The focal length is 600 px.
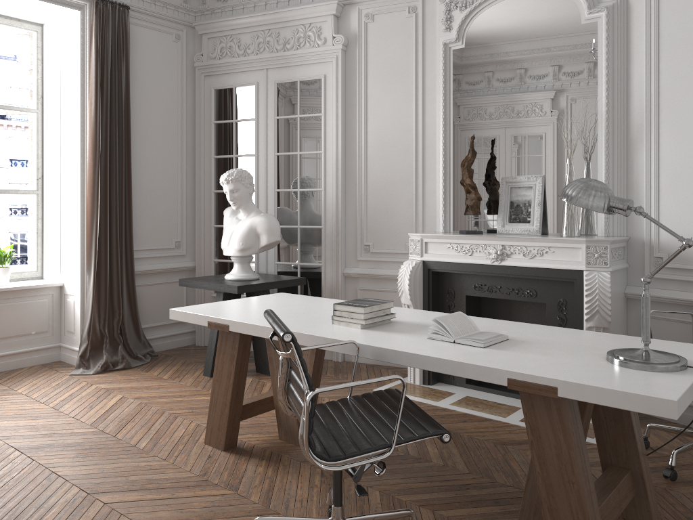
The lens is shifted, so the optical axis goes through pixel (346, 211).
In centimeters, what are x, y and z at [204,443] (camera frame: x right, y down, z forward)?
(-80, 131, 337)

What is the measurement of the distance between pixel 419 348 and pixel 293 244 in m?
3.08

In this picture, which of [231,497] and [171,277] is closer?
[231,497]

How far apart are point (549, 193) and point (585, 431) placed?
220 cm

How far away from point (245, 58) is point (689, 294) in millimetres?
4096

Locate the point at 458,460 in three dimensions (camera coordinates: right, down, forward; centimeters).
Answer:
(59, 131, 316)

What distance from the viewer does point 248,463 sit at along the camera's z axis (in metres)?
3.13

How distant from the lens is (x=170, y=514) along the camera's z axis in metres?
2.59

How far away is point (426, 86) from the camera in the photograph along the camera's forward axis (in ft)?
16.3

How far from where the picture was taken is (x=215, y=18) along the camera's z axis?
19.1 ft

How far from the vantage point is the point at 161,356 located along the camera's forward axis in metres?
5.41

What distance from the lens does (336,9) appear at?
520 cm

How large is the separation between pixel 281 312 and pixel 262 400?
1.89ft

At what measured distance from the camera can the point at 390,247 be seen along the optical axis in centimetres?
510

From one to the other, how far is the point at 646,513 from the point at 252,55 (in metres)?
4.65

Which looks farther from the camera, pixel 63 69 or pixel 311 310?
pixel 63 69

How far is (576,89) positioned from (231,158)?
313 cm

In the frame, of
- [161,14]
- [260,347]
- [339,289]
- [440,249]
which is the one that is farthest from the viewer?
[161,14]

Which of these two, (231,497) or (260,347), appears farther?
(260,347)

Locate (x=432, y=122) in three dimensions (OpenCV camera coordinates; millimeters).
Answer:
(715, -733, 4954)

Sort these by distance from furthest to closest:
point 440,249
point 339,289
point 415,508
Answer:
point 339,289 → point 440,249 → point 415,508

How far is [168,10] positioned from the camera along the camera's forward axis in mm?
5683

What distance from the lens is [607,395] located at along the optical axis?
1909 millimetres
